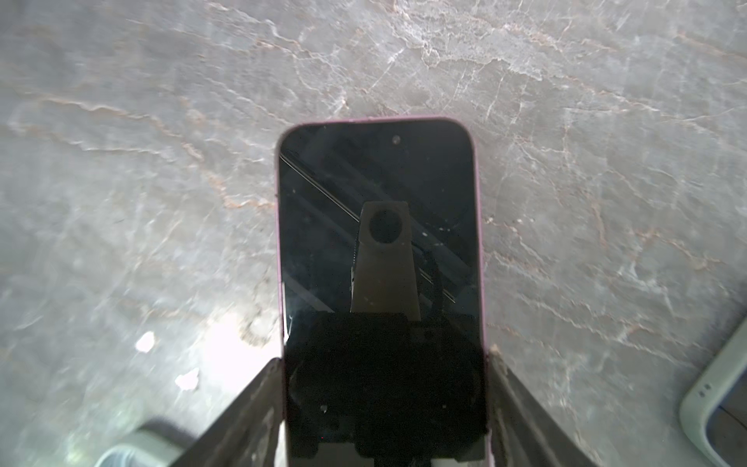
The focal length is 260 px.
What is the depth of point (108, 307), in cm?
14.2
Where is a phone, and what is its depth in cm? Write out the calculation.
Location: (385, 360)
Edges: (281, 297), (481, 290)
Span in the image = √((481 − 281)² + (297 − 290)²) = 200 px
True span ≈ 7.0 cm
Distance = focal length × true span / span in the image = 260 × 7.0 / 200 = 9.1 cm
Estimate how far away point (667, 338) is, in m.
0.139
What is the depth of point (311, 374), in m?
0.089
